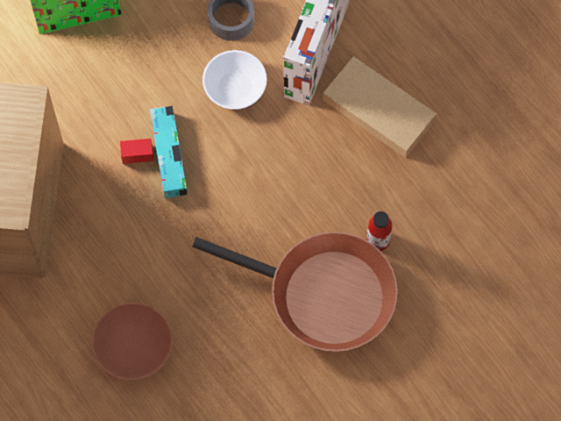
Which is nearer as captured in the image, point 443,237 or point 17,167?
point 17,167

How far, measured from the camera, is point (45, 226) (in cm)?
393.5

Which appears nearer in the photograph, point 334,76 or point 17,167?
point 17,167

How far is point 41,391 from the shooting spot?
391.4 centimetres

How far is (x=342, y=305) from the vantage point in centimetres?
396.5

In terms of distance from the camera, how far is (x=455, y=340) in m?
3.943

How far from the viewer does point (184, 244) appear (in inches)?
158.06

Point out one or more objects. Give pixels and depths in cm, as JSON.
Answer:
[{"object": "bowl", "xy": [234, 79], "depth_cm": 413.1}, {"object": "box", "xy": [137, 151], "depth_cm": 404.1}]

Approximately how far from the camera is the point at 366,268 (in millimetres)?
3990

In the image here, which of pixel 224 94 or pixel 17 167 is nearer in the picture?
pixel 17 167

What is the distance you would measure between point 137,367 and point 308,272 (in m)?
0.379

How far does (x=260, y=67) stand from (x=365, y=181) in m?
0.311

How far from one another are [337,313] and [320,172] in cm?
29.5

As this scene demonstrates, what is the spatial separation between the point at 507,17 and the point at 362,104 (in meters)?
0.366

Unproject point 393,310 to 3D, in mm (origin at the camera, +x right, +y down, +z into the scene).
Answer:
(215, 189, 3918)

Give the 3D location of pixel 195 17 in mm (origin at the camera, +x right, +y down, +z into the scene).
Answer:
(-172, -393, 4184)

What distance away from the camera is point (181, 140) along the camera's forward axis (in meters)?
4.090

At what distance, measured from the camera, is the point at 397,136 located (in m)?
4.048
